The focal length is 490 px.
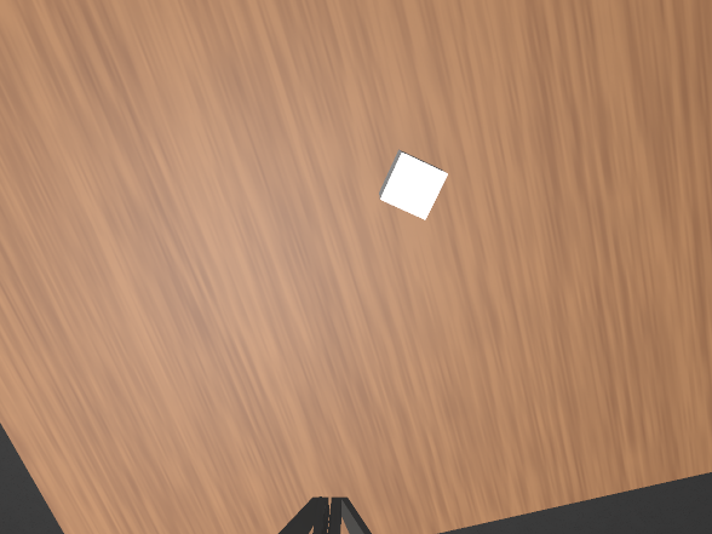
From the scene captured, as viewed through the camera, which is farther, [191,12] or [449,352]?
[449,352]

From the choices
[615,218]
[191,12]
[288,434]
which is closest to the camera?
[191,12]

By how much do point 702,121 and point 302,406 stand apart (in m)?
0.364

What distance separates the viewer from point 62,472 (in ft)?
1.418

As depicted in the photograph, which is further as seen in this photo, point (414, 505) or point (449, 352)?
point (414, 505)

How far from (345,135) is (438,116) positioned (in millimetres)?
66

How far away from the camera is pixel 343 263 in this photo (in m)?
0.373

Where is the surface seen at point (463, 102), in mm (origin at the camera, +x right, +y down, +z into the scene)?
(74, -113, 339)

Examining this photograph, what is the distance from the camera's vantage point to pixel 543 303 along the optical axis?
37.8cm

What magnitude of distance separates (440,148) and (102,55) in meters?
0.238

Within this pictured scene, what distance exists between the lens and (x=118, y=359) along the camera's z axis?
0.400 metres

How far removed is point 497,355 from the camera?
391mm

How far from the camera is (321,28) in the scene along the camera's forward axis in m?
0.328

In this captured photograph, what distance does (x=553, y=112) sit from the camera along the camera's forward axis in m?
0.339

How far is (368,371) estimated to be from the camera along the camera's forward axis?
1.305ft

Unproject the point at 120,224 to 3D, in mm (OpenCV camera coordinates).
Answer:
(-174, -31, 369)

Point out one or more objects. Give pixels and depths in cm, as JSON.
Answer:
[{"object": "cube", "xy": [412, 184], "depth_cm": 32.2}]

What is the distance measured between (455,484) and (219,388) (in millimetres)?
219
